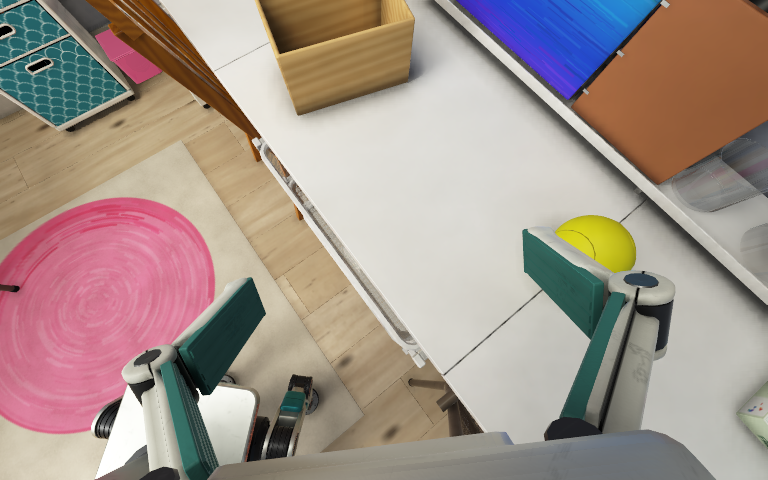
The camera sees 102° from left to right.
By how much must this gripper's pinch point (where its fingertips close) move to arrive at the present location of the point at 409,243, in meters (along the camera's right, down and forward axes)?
(0.036, -0.013, 0.290)

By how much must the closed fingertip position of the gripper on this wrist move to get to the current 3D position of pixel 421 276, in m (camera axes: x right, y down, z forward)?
(0.052, 0.034, 0.276)

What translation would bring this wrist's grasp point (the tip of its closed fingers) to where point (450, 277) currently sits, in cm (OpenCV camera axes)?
(9.3, 3.5, 27.6)

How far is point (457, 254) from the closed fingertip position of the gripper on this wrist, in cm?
30.5

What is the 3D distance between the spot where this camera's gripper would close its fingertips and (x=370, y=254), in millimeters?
285

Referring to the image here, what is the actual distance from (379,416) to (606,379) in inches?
51.31

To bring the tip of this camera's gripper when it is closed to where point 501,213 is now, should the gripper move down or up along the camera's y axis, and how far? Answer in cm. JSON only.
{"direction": "up", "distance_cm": 5.8}

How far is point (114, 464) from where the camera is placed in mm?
673

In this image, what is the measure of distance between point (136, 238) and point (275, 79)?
126.8cm

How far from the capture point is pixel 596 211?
48.2 centimetres

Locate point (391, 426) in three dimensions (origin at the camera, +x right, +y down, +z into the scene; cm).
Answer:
(2.8, 70.6, 119.6)

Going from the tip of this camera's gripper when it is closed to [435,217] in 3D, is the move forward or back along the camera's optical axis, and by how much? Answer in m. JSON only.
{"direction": "forward", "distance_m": 0.303}

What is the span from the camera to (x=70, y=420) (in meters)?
1.179

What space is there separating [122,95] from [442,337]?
6.391 ft

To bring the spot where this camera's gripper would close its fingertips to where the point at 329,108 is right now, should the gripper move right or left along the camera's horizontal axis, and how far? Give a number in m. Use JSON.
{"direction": "left", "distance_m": 0.093}

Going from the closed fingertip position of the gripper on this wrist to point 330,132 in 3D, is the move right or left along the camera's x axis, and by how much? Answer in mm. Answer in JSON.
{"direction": "left", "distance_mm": 89}

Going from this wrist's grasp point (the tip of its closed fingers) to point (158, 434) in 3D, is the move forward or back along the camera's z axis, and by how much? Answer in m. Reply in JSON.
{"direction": "back", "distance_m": 0.081}

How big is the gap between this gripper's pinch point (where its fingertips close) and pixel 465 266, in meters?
0.305

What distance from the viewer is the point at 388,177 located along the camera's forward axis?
494 mm

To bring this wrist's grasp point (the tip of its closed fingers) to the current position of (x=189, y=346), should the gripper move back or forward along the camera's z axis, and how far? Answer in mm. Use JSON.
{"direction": "back", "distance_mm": 51}
